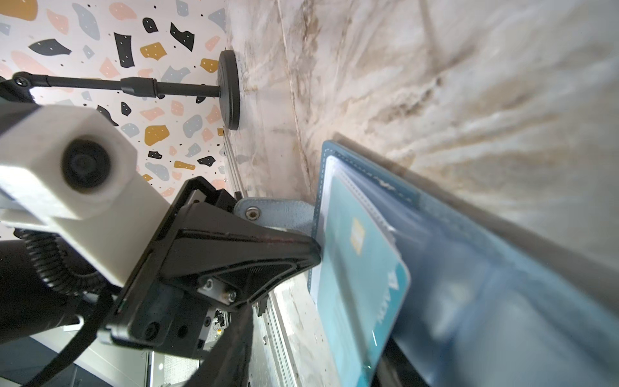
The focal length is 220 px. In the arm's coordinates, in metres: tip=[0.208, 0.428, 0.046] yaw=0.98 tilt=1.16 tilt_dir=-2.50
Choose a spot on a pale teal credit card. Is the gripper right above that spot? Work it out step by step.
Pale teal credit card: pixel (355, 241)
Spot straight below the gripper: (335, 306)
Offset right in the image ≈ 0.015 m
Offset up in the image ≈ 0.034 m
Image right, in the arm's axes = (cos(yaw), sin(yaw)) = (cos(0.98), sin(0.98)) = (0.557, 0.830)
Image up, in the arm's axes = (-sin(yaw), cos(yaw)) = (-0.830, 0.557)
Move = offset right × image right + offset up × image up = 0.015 × (0.557, 0.830) + 0.034 × (-0.830, 0.557) = (-0.020, 0.031) m
New position = tip + move = (0.208, 0.428) + (-0.020, 0.031) = (0.188, 0.459) m
Length of the move = √((-0.020)² + 0.031²) = 0.037 m
Lined up (within 0.02 m)? 0.037 ≥ 0.02, so no
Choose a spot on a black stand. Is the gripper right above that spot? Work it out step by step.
Black stand: pixel (136, 86)
Spot straight below the gripper: (335, 306)
Offset right in the image ≈ -0.313 m
Offset up in the image ≈ 0.154 m
Image right, in the arm's axes = (cos(yaw), sin(yaw)) = (cos(0.98), sin(0.98)) = (0.557, 0.830)
Image up, in the arm's axes = (-sin(yaw), cos(yaw)) = (-0.830, 0.557)
Move = offset right × image right + offset up × image up = -0.313 × (0.557, 0.830) + 0.154 × (-0.830, 0.557) = (-0.302, -0.174) m
New position = tip + move = (0.208, 0.428) + (-0.302, -0.174) = (-0.094, 0.254) m
Length of the move = √((-0.302)² + (-0.174)²) = 0.349 m
Lined up (within 0.02 m)? 0.349 ≥ 0.02, so no
